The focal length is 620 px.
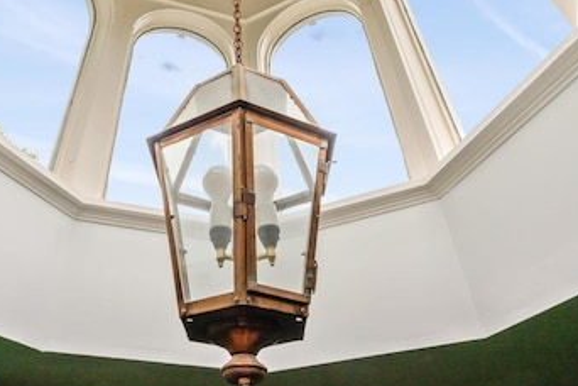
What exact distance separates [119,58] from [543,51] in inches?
79.7

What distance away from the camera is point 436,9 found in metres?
3.18

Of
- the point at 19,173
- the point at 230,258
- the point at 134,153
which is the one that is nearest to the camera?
the point at 230,258

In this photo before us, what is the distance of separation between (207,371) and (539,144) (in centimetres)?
168

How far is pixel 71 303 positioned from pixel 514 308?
5.78 ft

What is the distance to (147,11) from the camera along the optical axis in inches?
133

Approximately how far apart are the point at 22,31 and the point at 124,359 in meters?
1.63

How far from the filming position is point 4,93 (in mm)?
2720

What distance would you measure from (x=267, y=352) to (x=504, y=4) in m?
1.85

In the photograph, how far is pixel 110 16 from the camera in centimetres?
323

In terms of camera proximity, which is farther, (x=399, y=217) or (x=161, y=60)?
(x=161, y=60)

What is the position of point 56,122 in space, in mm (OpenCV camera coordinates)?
(-1164, -349, 2983)

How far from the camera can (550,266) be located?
2.29 m

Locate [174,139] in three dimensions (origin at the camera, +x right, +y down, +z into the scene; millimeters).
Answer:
(-268, -125, 1427)

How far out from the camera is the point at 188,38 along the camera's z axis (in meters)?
3.60

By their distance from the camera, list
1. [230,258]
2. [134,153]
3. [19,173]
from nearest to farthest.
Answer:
[230,258]
[19,173]
[134,153]

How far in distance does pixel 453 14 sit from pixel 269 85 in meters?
1.92

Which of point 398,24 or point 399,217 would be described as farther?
point 398,24

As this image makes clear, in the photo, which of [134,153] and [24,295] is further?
[134,153]

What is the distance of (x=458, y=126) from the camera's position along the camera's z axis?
304 centimetres

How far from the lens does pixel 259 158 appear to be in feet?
4.45

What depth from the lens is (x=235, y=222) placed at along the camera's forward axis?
4.00ft

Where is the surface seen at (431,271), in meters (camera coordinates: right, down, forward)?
(0.58, 0.32, 2.68)
